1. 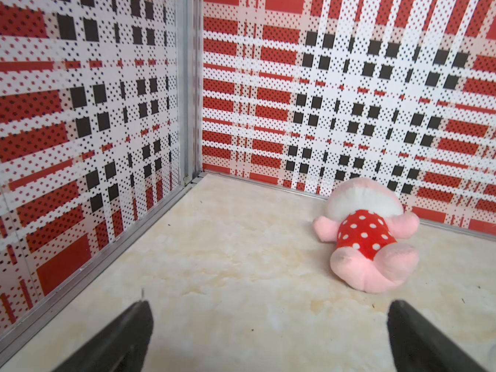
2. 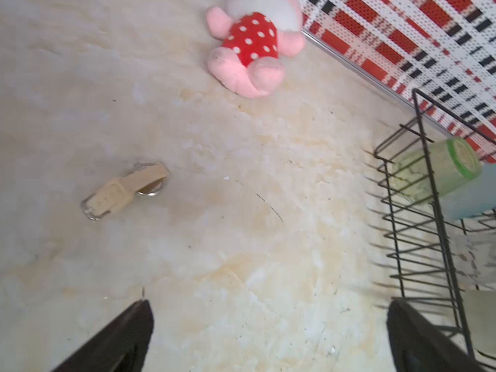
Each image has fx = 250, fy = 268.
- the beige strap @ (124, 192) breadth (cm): 2.3
